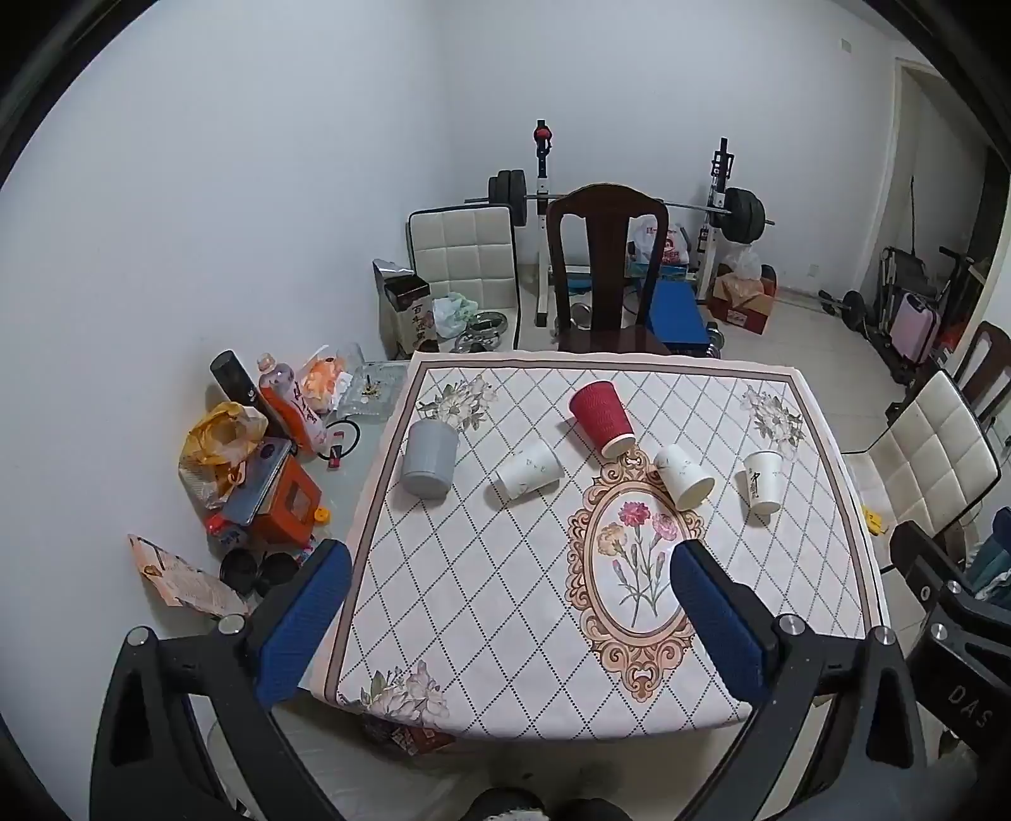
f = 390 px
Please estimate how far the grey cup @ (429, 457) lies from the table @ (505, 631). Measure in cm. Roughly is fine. 27 cm
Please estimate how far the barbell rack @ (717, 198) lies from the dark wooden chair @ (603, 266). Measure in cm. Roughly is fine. 117 cm
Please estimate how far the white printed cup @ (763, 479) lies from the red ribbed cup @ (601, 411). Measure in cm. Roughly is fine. 29 cm
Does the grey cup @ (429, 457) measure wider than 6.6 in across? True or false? false
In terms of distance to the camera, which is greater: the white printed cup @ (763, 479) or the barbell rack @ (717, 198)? the barbell rack
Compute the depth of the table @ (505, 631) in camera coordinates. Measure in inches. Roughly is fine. 18 in
